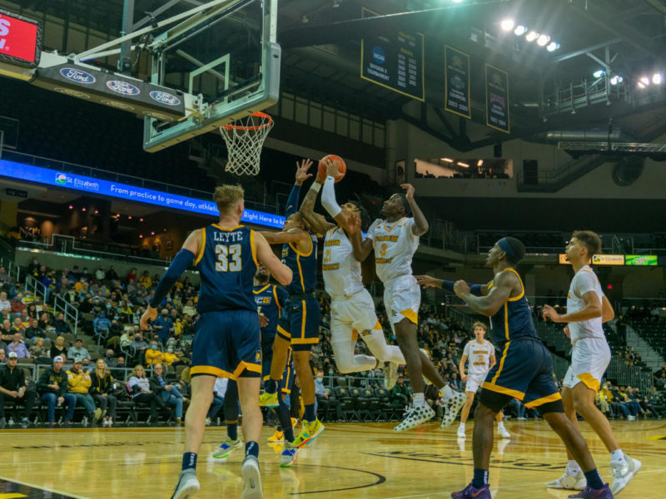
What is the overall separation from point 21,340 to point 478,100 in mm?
18766

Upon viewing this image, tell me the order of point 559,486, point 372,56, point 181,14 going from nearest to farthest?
point 559,486, point 181,14, point 372,56

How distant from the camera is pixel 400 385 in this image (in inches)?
721

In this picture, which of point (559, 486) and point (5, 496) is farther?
point (559, 486)

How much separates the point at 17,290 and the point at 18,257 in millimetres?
3402

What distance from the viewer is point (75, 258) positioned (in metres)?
23.3

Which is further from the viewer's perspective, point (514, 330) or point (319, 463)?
point (319, 463)

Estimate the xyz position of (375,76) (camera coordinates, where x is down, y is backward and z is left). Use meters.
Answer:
(-5.02, -19.64, -1.24)

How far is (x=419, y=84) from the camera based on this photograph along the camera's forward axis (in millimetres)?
21021

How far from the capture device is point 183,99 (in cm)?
941

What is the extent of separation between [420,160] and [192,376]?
34.0 m

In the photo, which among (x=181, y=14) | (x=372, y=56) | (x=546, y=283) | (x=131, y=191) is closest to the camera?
(x=181, y=14)

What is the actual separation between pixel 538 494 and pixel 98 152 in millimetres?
23876

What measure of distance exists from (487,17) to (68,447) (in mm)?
17769

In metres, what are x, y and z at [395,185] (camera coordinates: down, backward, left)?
(-3.45, -36.83, -3.41)

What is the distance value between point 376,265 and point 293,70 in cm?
2598

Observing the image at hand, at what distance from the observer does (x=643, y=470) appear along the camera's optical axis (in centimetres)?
654

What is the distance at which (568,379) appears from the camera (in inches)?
232

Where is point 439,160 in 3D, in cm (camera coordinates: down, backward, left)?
(-495, -3754, -591)

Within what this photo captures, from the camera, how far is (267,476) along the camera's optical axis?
18.7 feet

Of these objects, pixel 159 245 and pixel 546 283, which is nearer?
pixel 159 245

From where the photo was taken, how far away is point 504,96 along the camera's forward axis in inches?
966

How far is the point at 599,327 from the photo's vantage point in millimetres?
5960
